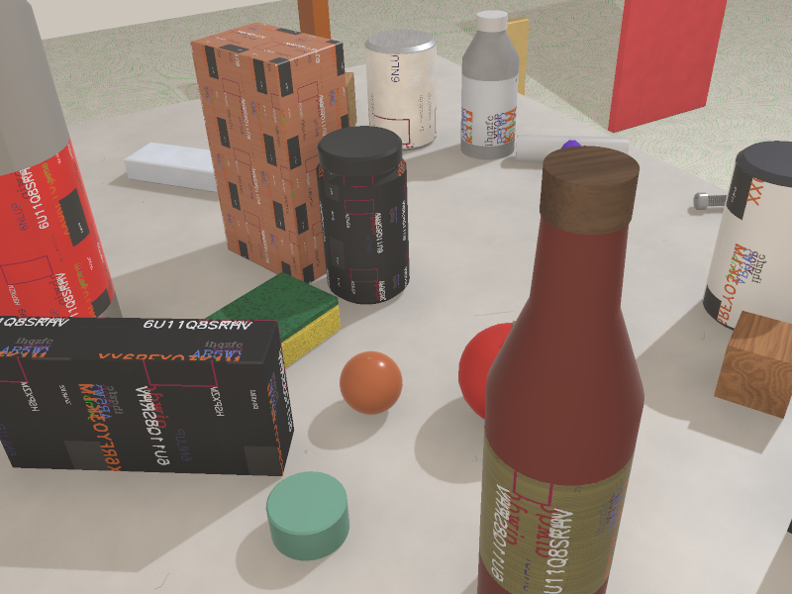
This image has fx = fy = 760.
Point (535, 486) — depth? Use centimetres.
around 28.9 cm

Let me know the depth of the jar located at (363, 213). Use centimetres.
around 53.5 cm

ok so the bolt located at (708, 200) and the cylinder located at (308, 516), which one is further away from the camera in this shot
the bolt

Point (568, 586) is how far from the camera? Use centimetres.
around 32.0 cm

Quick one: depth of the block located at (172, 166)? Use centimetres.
around 75.4 cm

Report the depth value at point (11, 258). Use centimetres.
around 46.0 cm

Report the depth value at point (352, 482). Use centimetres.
around 43.9 cm

